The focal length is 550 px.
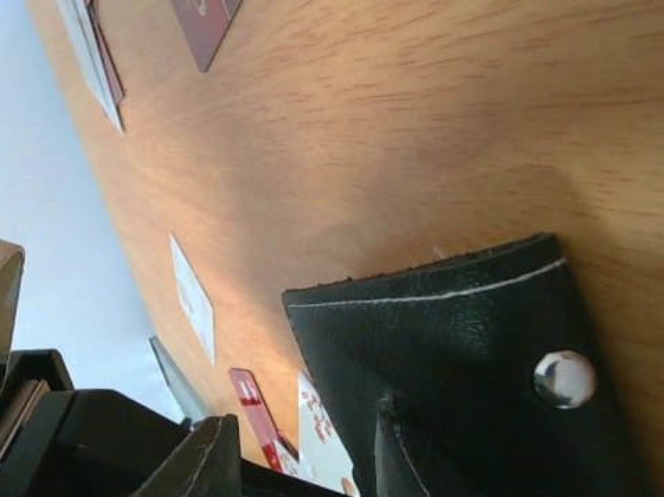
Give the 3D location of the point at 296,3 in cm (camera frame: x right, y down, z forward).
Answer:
(-0.6, -4.5, 9.9)

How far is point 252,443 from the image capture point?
0.333 m

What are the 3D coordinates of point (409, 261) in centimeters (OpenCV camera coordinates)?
(1.4, 0.2, 10.0)

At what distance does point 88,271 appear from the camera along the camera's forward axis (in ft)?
2.168

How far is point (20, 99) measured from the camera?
58.8cm

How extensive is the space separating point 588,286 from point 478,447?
29 mm

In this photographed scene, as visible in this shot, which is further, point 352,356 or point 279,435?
point 279,435

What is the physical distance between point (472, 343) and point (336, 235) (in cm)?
5.3

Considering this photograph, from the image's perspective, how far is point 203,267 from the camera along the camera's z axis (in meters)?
0.259

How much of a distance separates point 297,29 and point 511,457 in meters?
0.081

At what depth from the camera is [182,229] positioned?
0.265 m

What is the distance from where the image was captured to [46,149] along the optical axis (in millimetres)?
610

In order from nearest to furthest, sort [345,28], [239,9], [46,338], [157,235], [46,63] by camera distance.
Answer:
[345,28]
[239,9]
[157,235]
[46,63]
[46,338]

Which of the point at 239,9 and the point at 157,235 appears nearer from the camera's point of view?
the point at 239,9

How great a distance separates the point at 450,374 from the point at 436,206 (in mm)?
26

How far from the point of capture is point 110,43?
0.250 m

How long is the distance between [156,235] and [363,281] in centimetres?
28.1

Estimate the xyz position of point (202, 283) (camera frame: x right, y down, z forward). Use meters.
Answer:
(-0.066, 0.018, 0.274)

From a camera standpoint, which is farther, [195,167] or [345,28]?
[195,167]

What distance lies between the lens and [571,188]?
2.51 inches

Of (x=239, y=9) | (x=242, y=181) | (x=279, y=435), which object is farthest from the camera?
(x=279, y=435)

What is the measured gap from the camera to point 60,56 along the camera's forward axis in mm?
434

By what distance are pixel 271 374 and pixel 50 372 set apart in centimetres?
9.4
